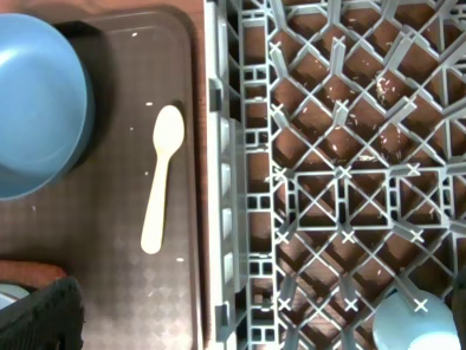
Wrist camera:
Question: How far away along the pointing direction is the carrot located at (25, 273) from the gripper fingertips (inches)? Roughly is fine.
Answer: 10

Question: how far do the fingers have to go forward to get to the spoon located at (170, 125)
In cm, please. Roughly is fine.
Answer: 32

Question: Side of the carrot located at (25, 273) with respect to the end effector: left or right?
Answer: left

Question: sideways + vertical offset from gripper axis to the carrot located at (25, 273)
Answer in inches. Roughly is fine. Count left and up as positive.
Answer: [10, -8]

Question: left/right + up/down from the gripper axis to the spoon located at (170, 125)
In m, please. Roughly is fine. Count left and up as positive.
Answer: [0.10, -0.06]

